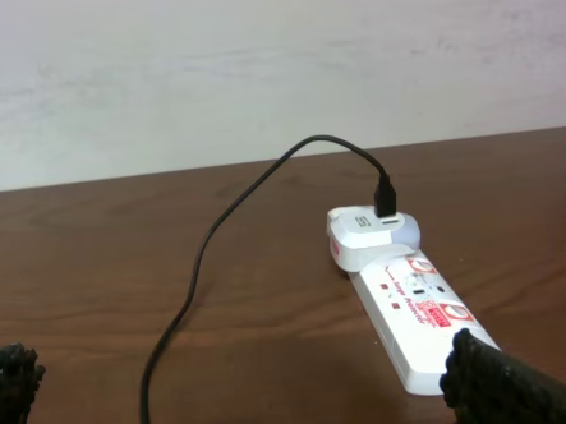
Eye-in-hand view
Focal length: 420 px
On which side of the socket, left or right as the camera sees it, should a brace go so it doesn't tip when the gripper pulls it sideways?
[a] right [b] left
Answer:
[b]
Zoomed in at the top of this image and scrolling down, which of the white adapter or the socket comes into view first?
[a] the socket [b] the white adapter
Answer:
[b]
Which border of the image, right or left, is nearer to the socket?
[a] right [b] left
Answer:
[a]
